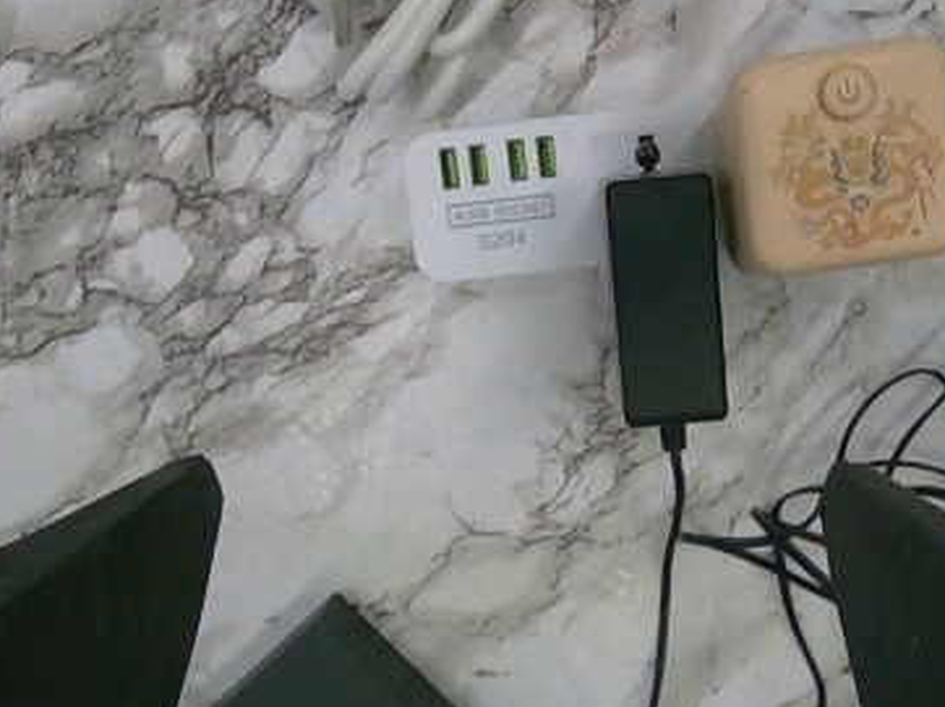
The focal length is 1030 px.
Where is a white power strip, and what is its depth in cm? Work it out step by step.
Pixel: (507, 199)
Endpoints: (556, 119), (571, 270)
Apparent size = √((571 − 556)² + (270 − 119)²) = 152 px
True size ≈ 4.8 cm
Depth = focal length × true size ÷ apparent size = 1030 × 4.8 ÷ 152 = 32.5 cm
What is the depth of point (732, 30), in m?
0.345
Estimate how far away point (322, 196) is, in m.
0.361
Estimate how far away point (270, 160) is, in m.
0.359
